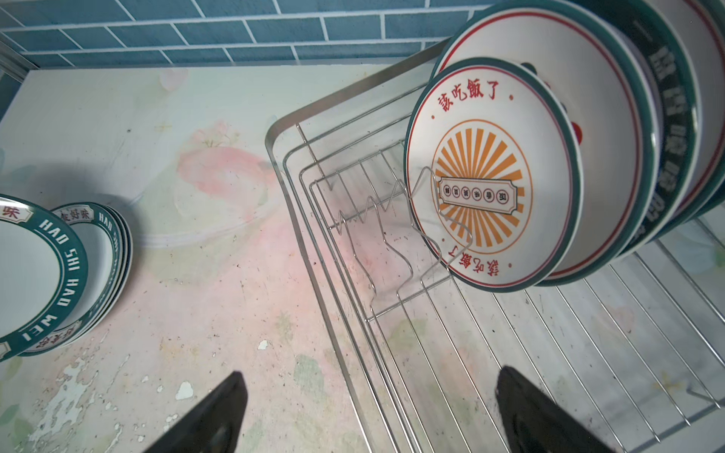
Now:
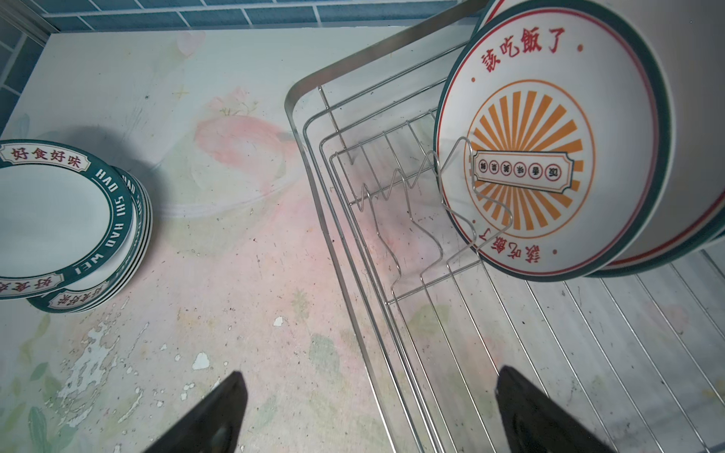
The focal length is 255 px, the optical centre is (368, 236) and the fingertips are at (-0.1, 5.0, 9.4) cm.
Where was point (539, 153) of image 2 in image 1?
[490, 180]
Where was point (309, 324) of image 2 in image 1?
[293, 346]
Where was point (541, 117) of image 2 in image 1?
[489, 150]
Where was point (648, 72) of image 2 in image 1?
[560, 119]
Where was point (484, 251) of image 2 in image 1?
[453, 266]
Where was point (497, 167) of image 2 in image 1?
[459, 191]
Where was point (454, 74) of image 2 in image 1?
[417, 112]
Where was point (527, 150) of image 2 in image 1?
[481, 177]
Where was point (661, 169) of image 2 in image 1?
[577, 195]
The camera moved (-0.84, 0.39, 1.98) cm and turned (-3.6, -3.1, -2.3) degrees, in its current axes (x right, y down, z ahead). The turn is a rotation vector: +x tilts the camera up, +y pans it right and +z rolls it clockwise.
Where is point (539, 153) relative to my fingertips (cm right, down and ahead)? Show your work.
Same point in image 1: (490, 180)
Lens distortion: small
With the camera's turn undone = (490, 180) rotated by (3.6, 3.1, 2.3) degrees = (512, 167)
Shift in x = 512 - 539 = -27 px
Pixels from centre = 512 - 368 = 144 px
Depth = (focal length × move right - pixels from centre × move ahead) / shift = (255 × (-0.84) - 144 × 1.98) / (-27) = (-214.2 - 285.12) / (-27) = -499.32 / (-27) = 18.5 cm
Right of the camera ≈ 12.4 cm
Down from the camera ≈ -5.7 cm
Offset = (right, down, depth) - fingertips = (12.4, -5.7, 18.5) - (-0.1, 5.0, 9.4) = (12.5, -10.7, 9.1) cm
If I closed now, would that point be between the fingertips? no
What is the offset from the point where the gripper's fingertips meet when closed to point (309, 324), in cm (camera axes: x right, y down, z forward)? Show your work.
Same point in image 1: (293, 346)
Lens distortion: small
With the camera's turn undone = (293, 346) rotated by (3.6, 3.1, 2.3) degrees = (306, 323)
Shift in x = 306 - 309 = -3 px, too small to triangulate
Depth by eye ≈ 28.9 cm
Right of the camera ≈ -6.7 cm
Down from the camera ≈ 9.3 cm
Offset = (right, down, depth) - fingertips = (-6.7, 9.3, 28.9) - (-0.1, 5.0, 9.4) = (-6.6, 4.3, 19.5) cm
If I closed now, would that point be between the fingertips? no
